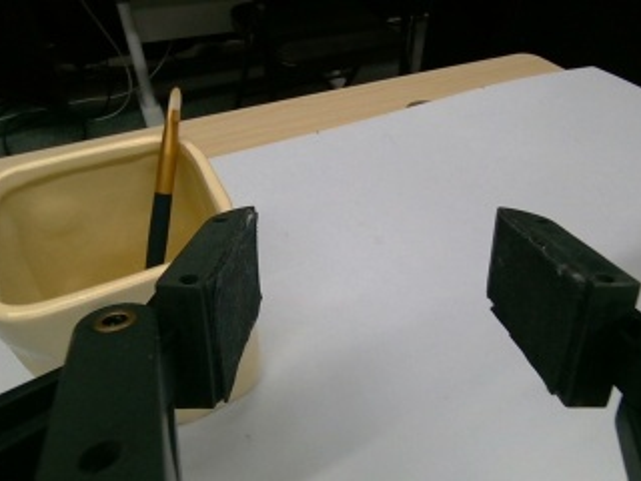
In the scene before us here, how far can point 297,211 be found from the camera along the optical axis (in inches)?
12.50

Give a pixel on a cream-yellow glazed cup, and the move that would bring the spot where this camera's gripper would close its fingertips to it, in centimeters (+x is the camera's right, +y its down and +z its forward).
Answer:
[73, 241], offset (-12.8, -0.6, 8.9)

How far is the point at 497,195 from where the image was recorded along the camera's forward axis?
0.339m

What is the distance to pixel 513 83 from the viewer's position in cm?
47.6

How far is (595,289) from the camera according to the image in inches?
2.74

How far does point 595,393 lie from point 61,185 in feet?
0.644

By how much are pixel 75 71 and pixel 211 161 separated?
1708mm

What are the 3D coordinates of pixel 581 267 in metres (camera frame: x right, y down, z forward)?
(0.047, 0.005, 0.075)

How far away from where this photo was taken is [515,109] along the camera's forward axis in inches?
17.15

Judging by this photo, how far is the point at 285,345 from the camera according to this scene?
0.239m

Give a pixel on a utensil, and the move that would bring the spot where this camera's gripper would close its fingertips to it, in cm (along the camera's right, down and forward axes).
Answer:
[163, 181], offset (-8.2, -3.1, 7.1)

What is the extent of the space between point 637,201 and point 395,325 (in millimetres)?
251

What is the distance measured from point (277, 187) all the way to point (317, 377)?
0.160 m

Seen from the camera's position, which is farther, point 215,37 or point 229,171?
point 215,37

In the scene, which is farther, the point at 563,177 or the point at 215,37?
the point at 215,37

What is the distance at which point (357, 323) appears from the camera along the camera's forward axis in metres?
0.251

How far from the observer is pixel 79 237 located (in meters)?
0.201

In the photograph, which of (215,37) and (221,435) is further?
(215,37)

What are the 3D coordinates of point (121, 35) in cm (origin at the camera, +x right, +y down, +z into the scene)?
(-74.0, -76.5, 164.5)
